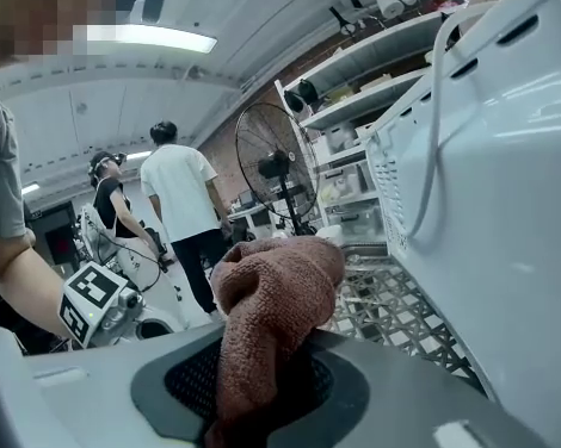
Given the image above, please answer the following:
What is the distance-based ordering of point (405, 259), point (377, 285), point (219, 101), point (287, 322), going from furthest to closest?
point (219, 101) → point (377, 285) → point (405, 259) → point (287, 322)

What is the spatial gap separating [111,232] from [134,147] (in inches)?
124.67

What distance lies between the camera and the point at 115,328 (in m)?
0.14

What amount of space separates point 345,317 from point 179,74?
2.82 meters

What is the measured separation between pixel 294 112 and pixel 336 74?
0.60 m

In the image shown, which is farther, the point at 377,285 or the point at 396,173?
the point at 377,285

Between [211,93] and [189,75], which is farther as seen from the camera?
[211,93]

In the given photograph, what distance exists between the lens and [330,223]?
1.81m

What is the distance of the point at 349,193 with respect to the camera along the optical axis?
1618 mm

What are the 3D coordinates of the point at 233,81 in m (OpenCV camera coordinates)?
(-0.670, -2.236, 2.327)

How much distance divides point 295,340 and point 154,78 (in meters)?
2.62

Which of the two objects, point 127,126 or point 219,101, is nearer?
point 127,126

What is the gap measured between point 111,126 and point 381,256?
3.67 metres

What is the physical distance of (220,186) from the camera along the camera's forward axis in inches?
146.54

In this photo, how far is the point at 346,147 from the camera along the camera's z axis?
1535 mm

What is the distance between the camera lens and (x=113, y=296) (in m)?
0.16

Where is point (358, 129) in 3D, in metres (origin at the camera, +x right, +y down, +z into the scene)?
(0.678, -0.806, 1.404)

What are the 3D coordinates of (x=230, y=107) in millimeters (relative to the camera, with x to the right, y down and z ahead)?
(-799, -2008, 2708)

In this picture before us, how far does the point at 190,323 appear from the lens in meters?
1.43

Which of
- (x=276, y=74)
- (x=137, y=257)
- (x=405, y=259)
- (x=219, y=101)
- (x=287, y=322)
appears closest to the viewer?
(x=287, y=322)

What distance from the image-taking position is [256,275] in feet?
0.24

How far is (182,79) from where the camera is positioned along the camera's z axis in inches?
65.37

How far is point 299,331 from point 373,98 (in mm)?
1898
